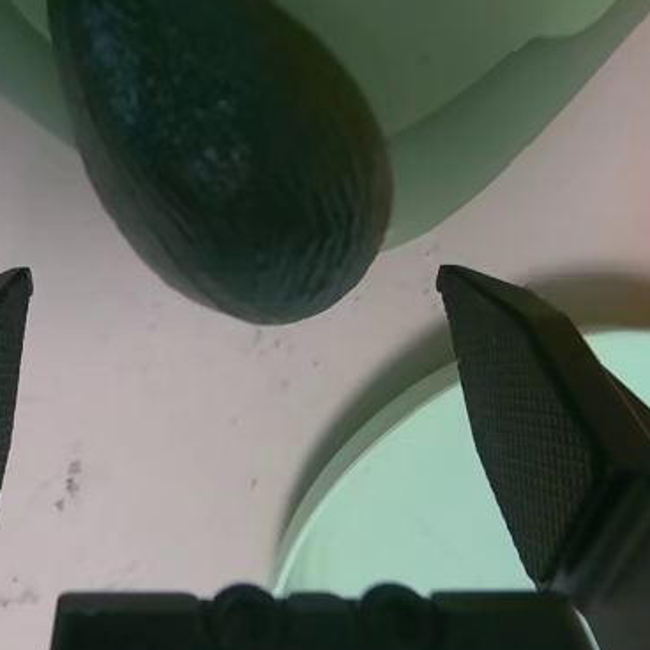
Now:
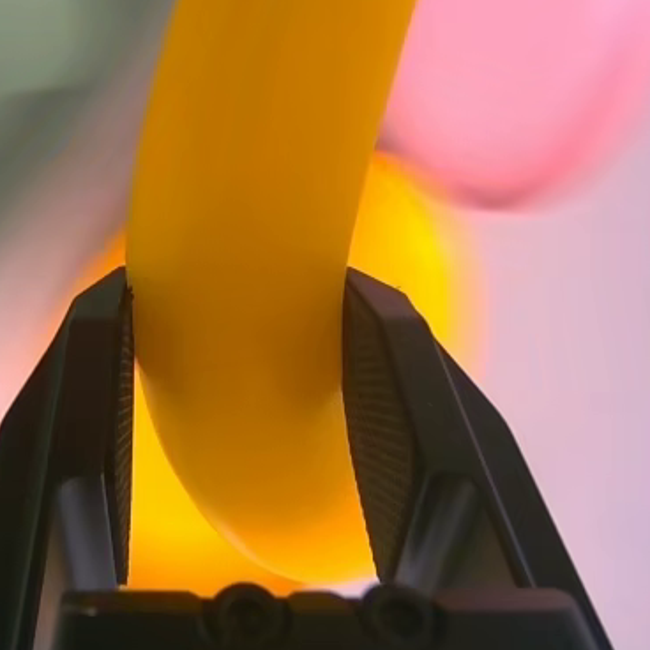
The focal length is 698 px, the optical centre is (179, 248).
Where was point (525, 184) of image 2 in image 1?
out of view
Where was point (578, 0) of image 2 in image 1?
out of view
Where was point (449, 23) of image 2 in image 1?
out of view
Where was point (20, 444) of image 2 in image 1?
on the gripper
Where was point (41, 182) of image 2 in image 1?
out of view
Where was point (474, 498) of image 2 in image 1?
on the gripper
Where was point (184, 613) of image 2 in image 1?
on the gripper
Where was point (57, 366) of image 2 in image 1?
on the gripper
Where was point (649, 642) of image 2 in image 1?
out of view
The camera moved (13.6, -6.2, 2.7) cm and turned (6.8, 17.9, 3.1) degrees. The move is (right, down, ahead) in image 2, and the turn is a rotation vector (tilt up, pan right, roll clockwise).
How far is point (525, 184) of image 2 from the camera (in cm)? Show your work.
Same point in image 1: out of view, so can't triangulate
Depth ≈ 30.3 cm
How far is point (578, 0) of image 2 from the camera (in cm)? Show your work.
Same point in image 1: out of view, so can't triangulate
Depth ≈ 29.8 cm
